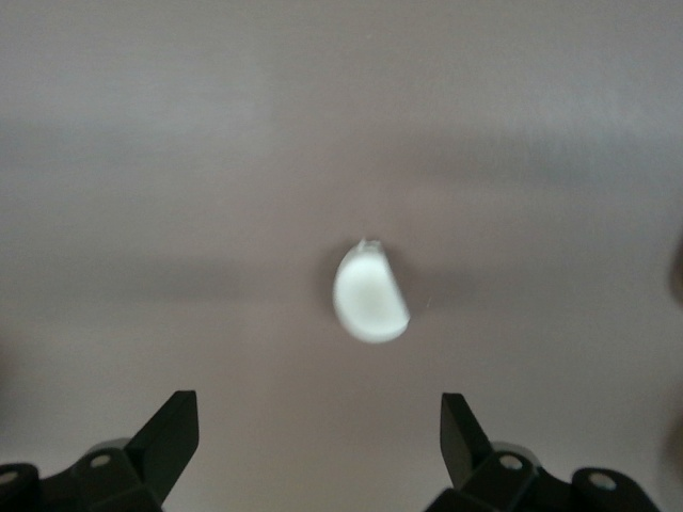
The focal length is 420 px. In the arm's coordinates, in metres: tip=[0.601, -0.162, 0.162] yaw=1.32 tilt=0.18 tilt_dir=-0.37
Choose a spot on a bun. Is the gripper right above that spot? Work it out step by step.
Bun: pixel (371, 293)
Spot straight below the gripper: (333, 302)
Offset right in the picture ≈ 0.027 m
Offset up in the picture ≈ 0.008 m
Picture right, in the arm's axes = (cos(yaw), sin(yaw)) = (cos(1.32), sin(1.32)) = (0.248, 0.969)
Picture up, in the arm's axes = (-sin(yaw), cos(yaw)) = (-0.969, 0.248)
Move = offset right × picture right + offset up × picture up = 0.027 × (0.248, 0.969) + 0.008 × (-0.969, 0.248) = (-0.001, 0.028) m
Target = tip + move = (0.601, -0.162) + (-0.001, 0.028) = (0.600, -0.134) m
Distance to move = √((-0.001)² + 0.028²) = 0.028 m
Lined up (within 0.02 m)? 0.028 ≥ 0.02, so no
